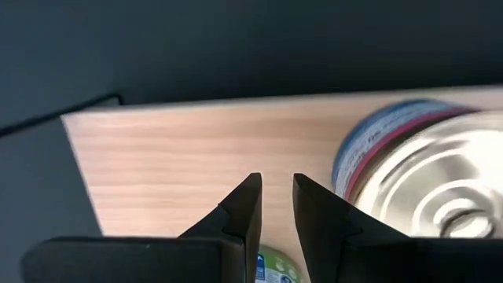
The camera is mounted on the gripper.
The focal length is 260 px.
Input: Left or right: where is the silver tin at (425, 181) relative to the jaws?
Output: right
